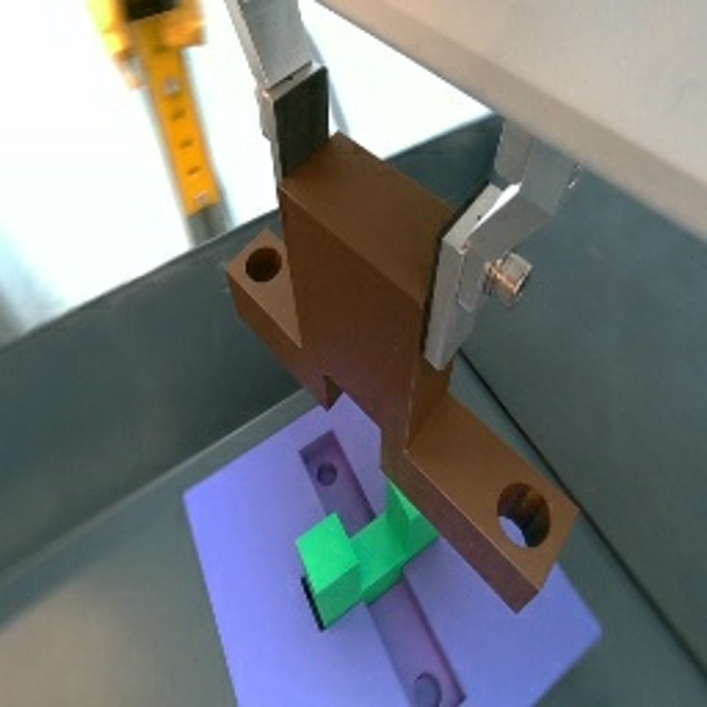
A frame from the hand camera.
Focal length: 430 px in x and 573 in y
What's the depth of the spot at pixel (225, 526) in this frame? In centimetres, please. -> Maybe 34.4 cm.
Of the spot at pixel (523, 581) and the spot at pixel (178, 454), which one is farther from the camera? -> The spot at pixel (178, 454) is further away.
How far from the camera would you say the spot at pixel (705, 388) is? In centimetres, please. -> I'd say 33.0 cm.
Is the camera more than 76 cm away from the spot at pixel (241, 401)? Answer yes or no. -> no
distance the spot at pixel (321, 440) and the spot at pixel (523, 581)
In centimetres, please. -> They're about 24.4 cm apart.
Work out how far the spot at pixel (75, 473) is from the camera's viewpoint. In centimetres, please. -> Somewhere near 38.7 cm.
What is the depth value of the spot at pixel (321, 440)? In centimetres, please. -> Approximately 38.5 cm.
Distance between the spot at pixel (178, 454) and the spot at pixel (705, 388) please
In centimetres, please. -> Somewhere around 46.0 cm.
